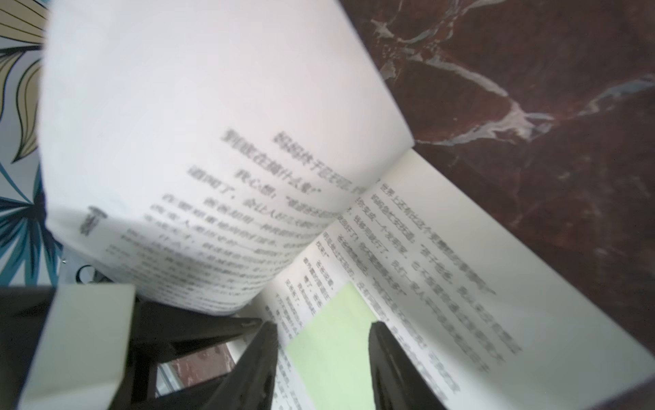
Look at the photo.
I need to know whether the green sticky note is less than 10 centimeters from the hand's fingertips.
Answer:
Yes
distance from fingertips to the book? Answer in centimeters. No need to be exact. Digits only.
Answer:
8
